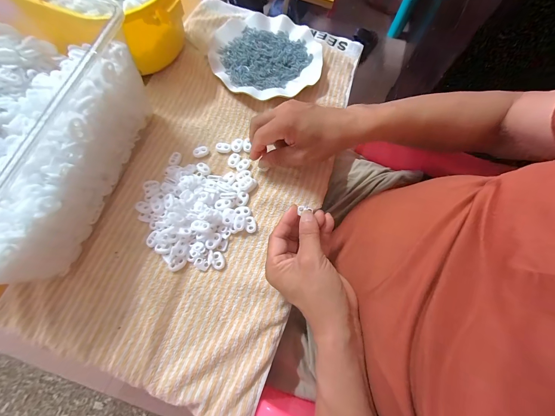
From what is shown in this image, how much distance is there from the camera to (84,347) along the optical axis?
0.885 ft

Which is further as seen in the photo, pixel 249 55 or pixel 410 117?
pixel 249 55

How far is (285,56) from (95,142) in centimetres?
31.6

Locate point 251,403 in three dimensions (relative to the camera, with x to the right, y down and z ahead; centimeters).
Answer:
(-2.7, 20.8, 25.7)

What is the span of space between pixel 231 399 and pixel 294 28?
56.3cm

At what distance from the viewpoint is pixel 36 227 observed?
22.6cm

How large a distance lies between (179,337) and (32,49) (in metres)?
0.393

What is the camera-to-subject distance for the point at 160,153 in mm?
361

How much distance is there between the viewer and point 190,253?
30.2 centimetres

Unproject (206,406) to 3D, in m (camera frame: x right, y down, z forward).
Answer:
(-0.073, 0.208, 0.254)

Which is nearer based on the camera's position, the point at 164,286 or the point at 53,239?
the point at 53,239

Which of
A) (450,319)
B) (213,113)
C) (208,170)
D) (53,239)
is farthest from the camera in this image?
(213,113)

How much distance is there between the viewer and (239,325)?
0.924 feet

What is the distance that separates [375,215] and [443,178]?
114 mm

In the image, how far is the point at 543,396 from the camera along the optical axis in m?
0.139

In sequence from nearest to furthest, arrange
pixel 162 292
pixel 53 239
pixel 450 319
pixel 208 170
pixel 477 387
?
1. pixel 477 387
2. pixel 450 319
3. pixel 53 239
4. pixel 162 292
5. pixel 208 170

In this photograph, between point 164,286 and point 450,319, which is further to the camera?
point 164,286

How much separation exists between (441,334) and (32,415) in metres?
1.015

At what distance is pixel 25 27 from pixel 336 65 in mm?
432

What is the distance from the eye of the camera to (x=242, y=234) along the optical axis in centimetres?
32.2

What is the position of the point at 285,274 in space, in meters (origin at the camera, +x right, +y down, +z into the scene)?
(0.008, 0.069, 0.250)

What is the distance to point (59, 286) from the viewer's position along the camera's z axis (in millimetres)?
289

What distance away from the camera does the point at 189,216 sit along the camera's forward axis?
30.4 centimetres
